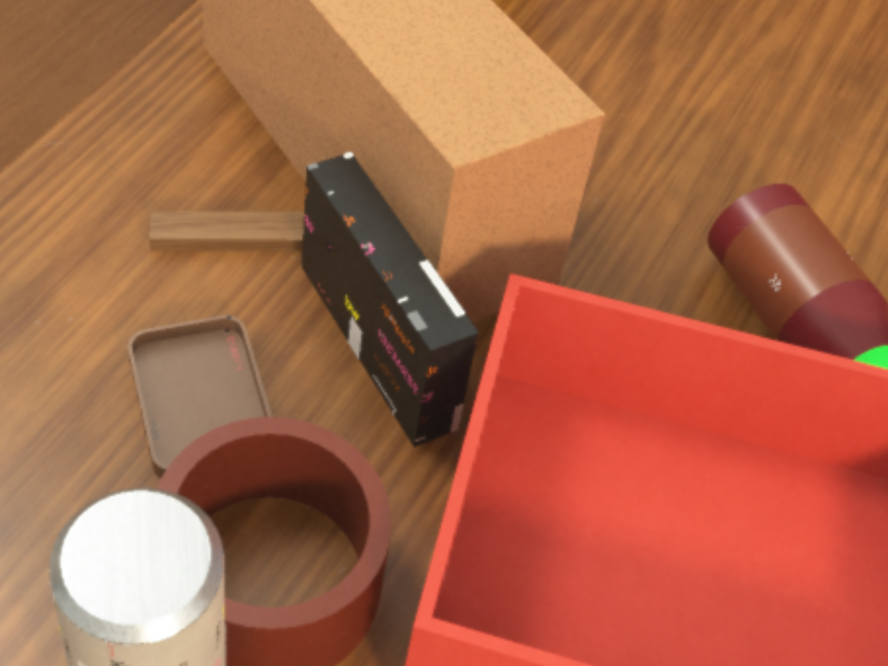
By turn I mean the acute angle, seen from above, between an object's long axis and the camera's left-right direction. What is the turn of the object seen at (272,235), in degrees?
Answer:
6
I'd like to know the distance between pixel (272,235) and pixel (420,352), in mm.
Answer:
139
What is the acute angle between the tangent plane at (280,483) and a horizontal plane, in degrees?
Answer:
90
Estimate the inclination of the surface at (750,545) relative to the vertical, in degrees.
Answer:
90
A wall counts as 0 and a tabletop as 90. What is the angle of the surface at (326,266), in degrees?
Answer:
0
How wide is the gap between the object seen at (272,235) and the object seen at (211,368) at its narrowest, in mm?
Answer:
50
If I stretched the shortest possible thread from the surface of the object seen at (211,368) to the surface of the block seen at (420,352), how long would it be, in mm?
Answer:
44
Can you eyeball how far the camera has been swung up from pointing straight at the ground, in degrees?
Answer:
39
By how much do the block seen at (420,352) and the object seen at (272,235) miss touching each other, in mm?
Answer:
5
